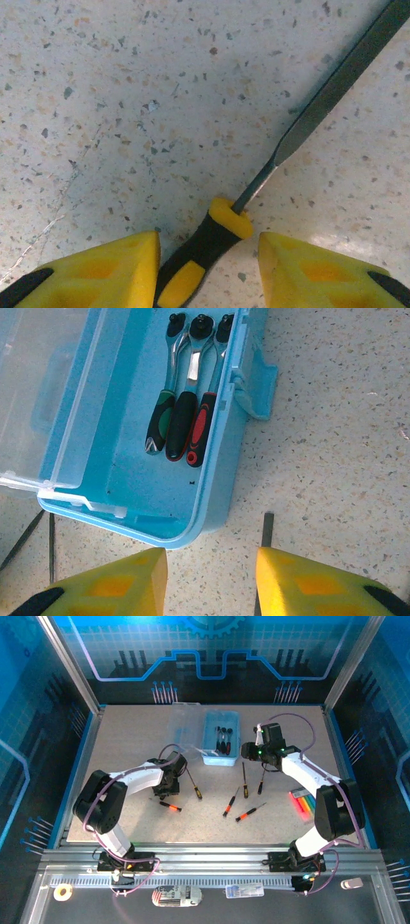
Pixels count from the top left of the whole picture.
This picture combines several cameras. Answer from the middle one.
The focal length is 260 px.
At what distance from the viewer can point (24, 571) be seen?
0.970ft

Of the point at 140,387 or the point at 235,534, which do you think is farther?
the point at 140,387

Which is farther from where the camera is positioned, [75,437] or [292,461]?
[292,461]

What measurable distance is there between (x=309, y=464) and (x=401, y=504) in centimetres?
6.5

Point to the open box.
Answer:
[219,492]

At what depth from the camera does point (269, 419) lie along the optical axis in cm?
22.2

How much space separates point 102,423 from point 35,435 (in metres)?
0.149

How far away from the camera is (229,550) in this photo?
8.26 inches

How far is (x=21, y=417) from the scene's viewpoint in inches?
14.32

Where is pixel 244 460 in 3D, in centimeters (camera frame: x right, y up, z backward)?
(3.4, 0.1, -22.2)

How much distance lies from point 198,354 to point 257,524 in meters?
0.170

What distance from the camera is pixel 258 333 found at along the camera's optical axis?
210mm

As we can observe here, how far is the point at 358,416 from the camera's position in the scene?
0.194 m

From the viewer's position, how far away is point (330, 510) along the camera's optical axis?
0.615 feet

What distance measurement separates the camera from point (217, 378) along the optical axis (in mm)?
237

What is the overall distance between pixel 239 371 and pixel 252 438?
0.238 ft

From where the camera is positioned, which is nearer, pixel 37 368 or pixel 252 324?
pixel 252 324

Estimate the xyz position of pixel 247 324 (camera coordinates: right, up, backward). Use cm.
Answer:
(2.8, 9.0, -16.8)
